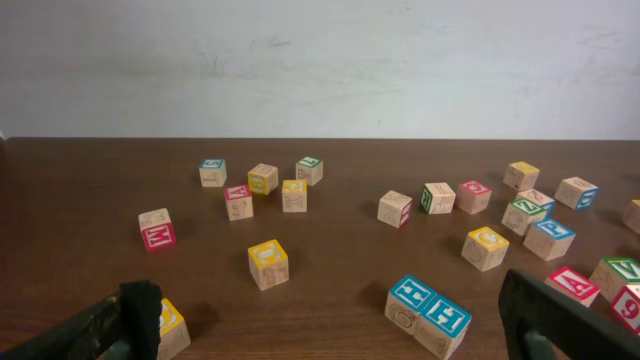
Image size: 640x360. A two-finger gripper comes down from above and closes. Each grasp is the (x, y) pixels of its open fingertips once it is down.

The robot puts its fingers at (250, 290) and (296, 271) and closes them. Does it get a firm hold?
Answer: Yes

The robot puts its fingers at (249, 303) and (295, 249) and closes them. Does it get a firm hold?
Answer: Yes

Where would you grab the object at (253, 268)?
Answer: [[242, 280], [293, 262]]

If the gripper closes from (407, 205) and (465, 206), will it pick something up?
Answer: No

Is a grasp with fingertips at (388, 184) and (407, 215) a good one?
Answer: No

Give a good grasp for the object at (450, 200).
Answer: [[419, 193], [441, 218]]

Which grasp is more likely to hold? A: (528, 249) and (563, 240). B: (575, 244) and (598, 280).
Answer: A

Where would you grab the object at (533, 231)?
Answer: [[510, 239], [579, 248]]

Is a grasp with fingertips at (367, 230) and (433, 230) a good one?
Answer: No

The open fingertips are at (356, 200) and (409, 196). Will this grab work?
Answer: No

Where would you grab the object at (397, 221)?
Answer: [[375, 207], [413, 223]]

